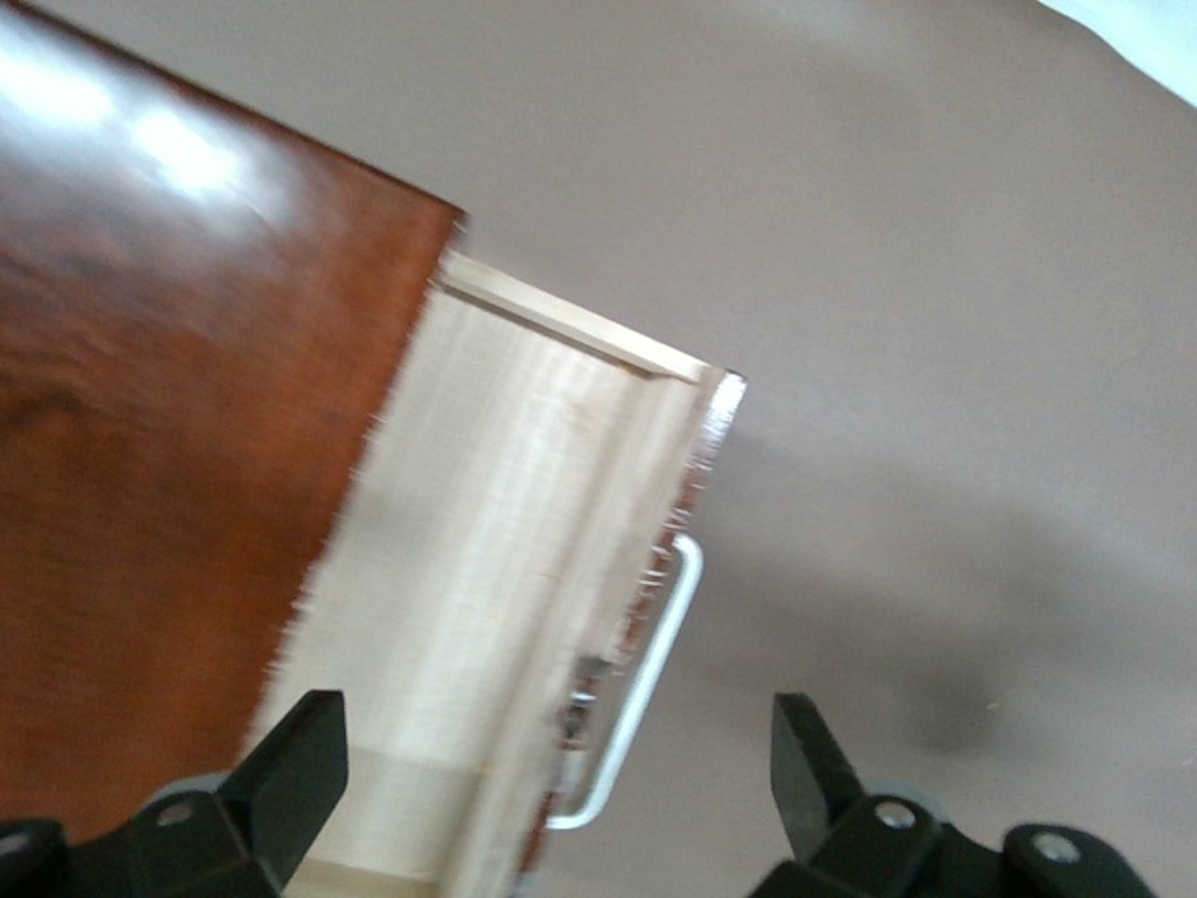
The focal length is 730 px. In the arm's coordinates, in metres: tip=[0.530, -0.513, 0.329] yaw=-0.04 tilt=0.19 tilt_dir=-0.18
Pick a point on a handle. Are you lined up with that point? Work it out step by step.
Handle: at (676, 608)
Going straight down, the gripper lands at: (507, 533)
Offset right in the picture ~ 0.082 m
Offset up in the picture ~ -0.038 m
Picture right, in the arm's axes = (cos(yaw), sin(yaw)) = (cos(-0.04), sin(-0.04)) = (0.999, -0.040)
Picture up, in the arm's axes = (-sin(yaw), cos(yaw)) = (0.040, 0.999)
Move = offset right * picture right + offset up * picture up = 0.082 * (0.999, -0.040) + (-0.038) * (0.040, 0.999) = (0.080, -0.041) m
Target = tip + move = (0.530, -0.513) + (0.080, -0.041) = (0.610, -0.554) m
Length of the move = sqrt(0.080**2 + (-0.041)**2) = 0.090 m
Lined up (within 0.02 m)? 0.090 >= 0.02, so no
